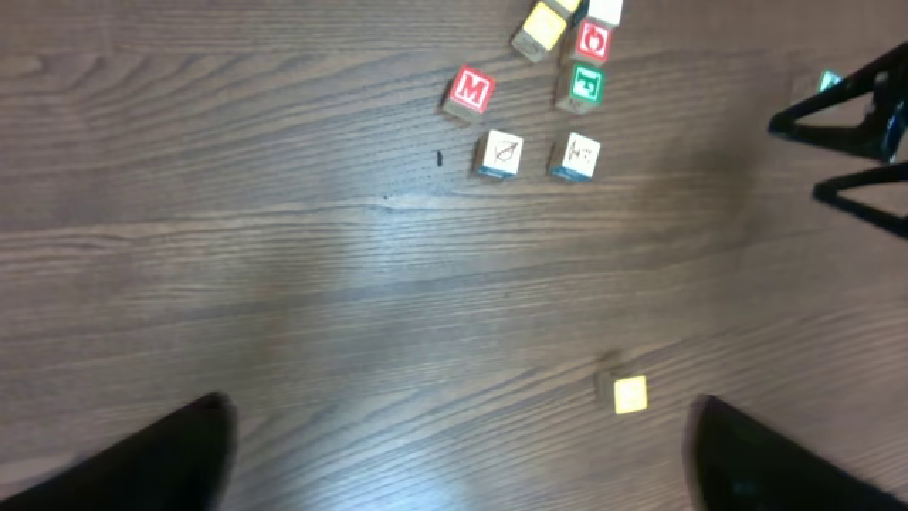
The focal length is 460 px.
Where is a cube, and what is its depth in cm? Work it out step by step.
Location: (575, 154)
Edges: (568, 178), (580, 135)
Size in the image = √((580 - 568)² + (178 - 135)²) = 45 px
Real size ≈ 3.8 cm
Depth = focal length · real size / size in the image = 460 · 3.8 / 45 = 38.8 cm
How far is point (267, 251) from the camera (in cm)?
36.1
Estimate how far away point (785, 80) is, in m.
0.481
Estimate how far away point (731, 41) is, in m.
0.464
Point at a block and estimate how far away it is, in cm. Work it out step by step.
Location: (502, 144)
Edges: (494, 177), (503, 132)
Size in the image = √((503 - 494)² + (177 - 132)²) = 46 px
Real size ≈ 3.6 cm
Depth = focal length · real size / size in the image = 460 · 3.6 / 46 = 36.0 cm
